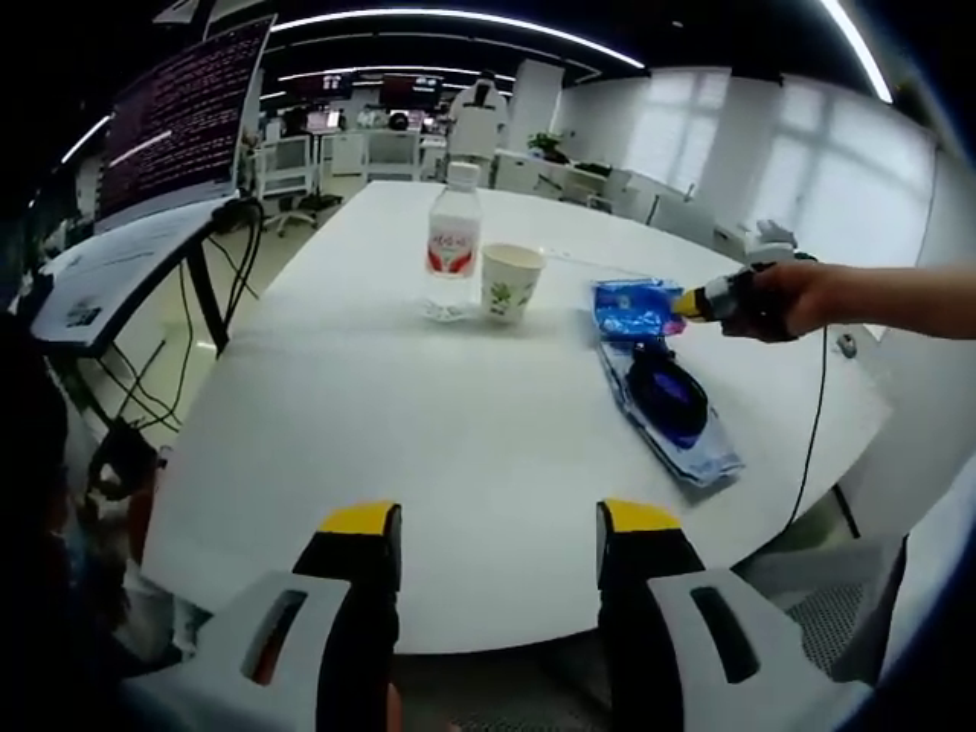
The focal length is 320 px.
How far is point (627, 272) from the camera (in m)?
0.633
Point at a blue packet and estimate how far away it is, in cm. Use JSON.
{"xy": [632, 308], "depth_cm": 38.8}
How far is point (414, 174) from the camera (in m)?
2.203
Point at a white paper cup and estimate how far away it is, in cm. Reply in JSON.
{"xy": [510, 267], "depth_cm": 33.2}
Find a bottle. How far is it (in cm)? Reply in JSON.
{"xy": [452, 240], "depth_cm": 30.2}
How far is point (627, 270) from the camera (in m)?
0.644
